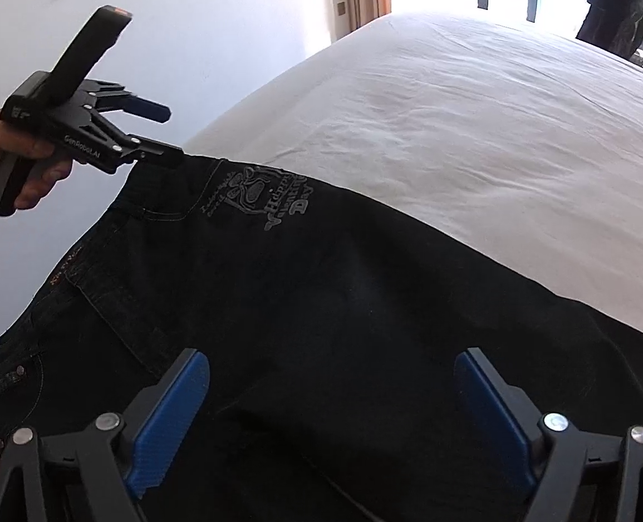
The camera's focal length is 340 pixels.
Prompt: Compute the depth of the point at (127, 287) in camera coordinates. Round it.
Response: 0.29 metres

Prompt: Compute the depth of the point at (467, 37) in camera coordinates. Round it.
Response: 0.67 metres

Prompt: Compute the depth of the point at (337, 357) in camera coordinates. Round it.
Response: 0.23 metres

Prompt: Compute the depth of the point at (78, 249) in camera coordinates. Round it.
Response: 0.32 metres

